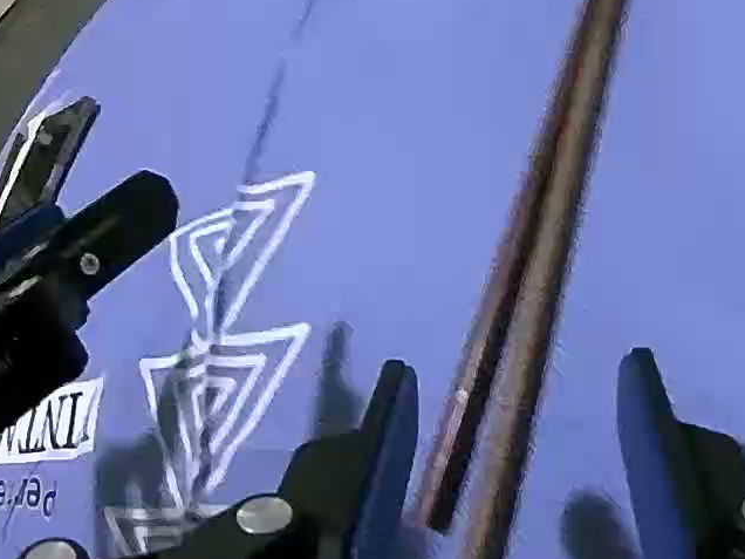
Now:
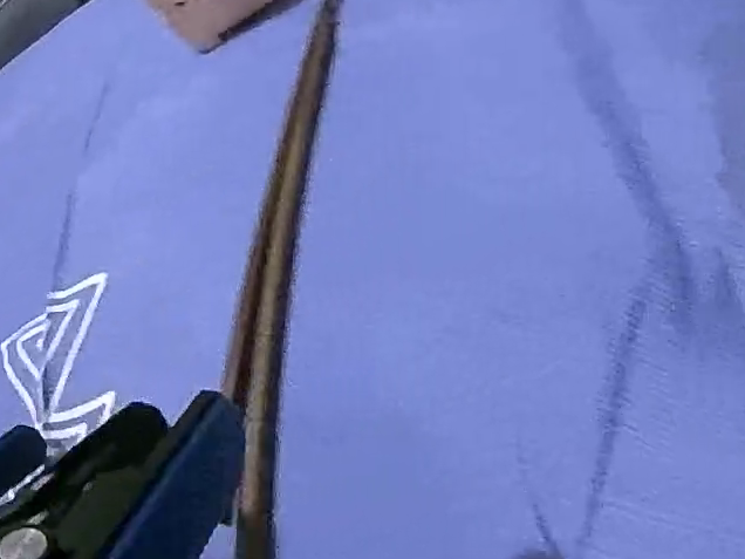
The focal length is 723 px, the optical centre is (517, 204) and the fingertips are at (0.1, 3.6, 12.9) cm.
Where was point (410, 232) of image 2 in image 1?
out of view
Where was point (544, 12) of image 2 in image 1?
out of view
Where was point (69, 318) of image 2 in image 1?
[261, 220]
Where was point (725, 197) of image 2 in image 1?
out of view
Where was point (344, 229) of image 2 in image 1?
[654, 175]
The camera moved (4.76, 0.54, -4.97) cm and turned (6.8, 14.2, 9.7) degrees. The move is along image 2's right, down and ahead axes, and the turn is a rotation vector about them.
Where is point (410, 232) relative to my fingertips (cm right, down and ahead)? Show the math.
Same point in image 1: out of view, so can't triangulate
Depth by eye ≈ 23.0 cm
Right of the camera = (x − centre x) × depth ÷ focal length = (410 − 517) × 23.0 ÷ 723 = -3.4 cm
Down from the camera = (y − centre y) × depth ÷ focal length = (232 − 204) × 23.0 ÷ 723 = 0.9 cm
Offset = (right, down, depth) − fingertips = (-3.4, 0.9, 23.0) − (0.1, 3.6, 12.9) = (-3.5, -2.7, 10.1) cm
Would closing now pinch that exact spot? no
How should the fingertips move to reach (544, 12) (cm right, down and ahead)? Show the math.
Same point in image 1: out of view, so can't triangulate
Depth by eye ≈ 26.6 cm
Right of the camera = (x − centre x) × depth ÷ focal length = (544 − 517) × 26.6 ÷ 723 = 1.0 cm
Down from the camera = (y − centre y) × depth ÷ focal length = (12 − 204) × 26.6 ÷ 723 = -7.1 cm
Offset = (right, down, depth) − fingertips = (1.0, -7.1, 26.6) − (0.1, 3.6, 12.9) = (0.9, -10.7, 13.7) cm
Would closing now pinch that exact spot? no
